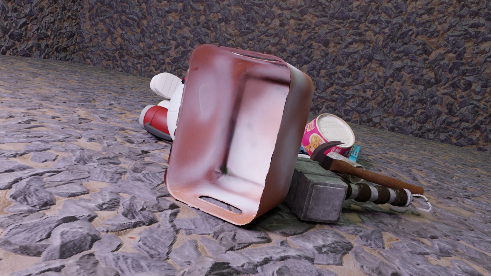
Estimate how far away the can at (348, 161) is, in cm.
98.8
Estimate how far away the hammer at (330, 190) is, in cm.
71.4
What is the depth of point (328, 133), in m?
1.071
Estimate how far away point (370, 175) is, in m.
0.880
